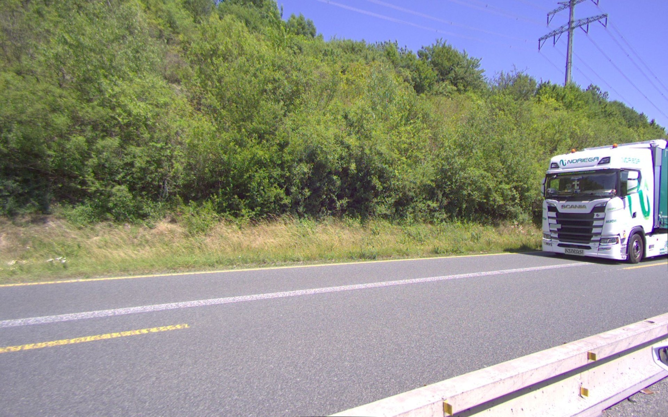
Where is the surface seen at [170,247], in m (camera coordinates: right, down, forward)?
(-4.73, 0.99, 9.77)

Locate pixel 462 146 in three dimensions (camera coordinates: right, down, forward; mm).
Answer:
(7713, -3807, 20949)

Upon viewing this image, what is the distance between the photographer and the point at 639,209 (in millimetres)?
11733

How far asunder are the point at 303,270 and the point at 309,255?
2.09m

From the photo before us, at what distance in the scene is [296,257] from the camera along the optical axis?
9934 millimetres

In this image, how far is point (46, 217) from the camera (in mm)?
9697

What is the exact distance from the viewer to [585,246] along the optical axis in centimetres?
1185

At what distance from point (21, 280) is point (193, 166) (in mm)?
6246

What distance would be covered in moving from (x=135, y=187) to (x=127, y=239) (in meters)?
2.14

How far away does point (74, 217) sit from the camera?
390 inches

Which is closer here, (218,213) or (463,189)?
(218,213)

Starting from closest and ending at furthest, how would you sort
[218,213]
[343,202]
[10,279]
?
[10,279], [218,213], [343,202]

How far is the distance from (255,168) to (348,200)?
4.64m

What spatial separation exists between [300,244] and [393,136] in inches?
309

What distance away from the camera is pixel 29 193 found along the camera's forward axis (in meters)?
9.79

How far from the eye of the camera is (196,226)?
10.9m

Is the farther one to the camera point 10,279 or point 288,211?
point 288,211

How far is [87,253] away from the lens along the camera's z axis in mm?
8608

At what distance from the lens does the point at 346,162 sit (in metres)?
13.8

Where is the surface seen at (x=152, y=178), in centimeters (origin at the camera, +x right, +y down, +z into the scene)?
(-587, -100, 1093)

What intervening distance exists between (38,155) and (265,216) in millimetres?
6972

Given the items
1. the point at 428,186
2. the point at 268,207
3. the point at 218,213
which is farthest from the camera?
the point at 428,186

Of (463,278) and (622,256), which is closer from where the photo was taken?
(463,278)
